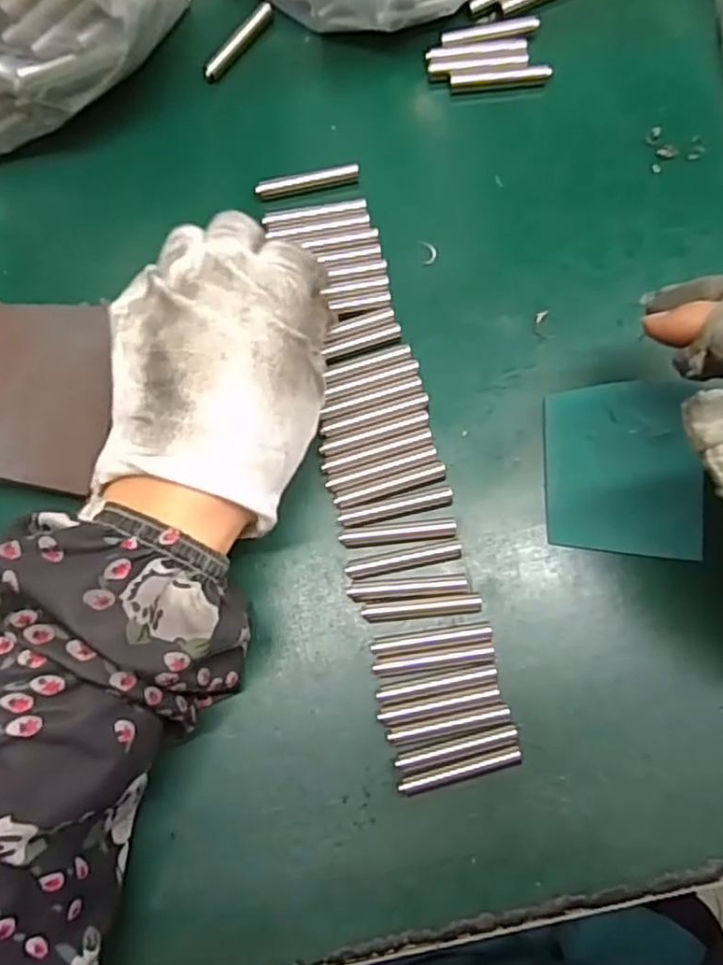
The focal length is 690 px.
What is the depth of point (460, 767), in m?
0.265
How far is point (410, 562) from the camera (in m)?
0.284
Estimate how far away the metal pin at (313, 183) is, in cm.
32.6
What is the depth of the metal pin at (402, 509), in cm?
29.0
